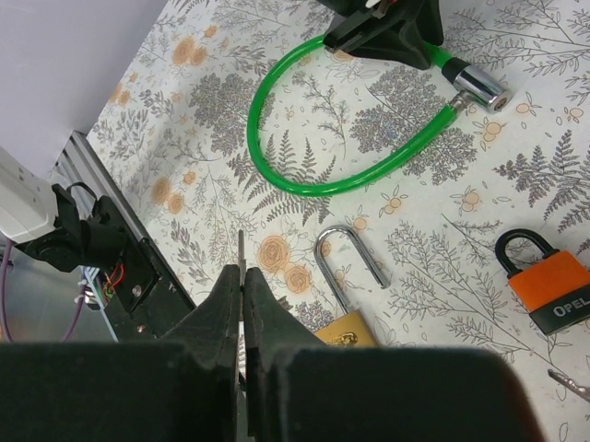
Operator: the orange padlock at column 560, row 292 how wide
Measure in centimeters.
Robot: 4.2 cm
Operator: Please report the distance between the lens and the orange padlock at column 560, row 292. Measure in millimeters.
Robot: 256 mm
